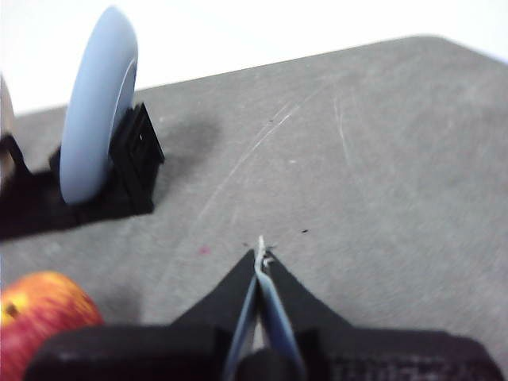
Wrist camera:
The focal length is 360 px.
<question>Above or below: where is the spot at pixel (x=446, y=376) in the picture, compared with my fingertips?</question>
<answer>below</answer>
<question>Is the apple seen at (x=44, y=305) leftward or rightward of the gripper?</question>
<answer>left</answer>
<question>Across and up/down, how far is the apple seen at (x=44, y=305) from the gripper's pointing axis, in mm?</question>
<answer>122 to the left; 63 down</answer>
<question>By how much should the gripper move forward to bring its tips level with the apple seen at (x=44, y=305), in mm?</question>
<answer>52</answer>
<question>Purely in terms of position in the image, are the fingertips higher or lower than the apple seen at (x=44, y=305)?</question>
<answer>higher</answer>
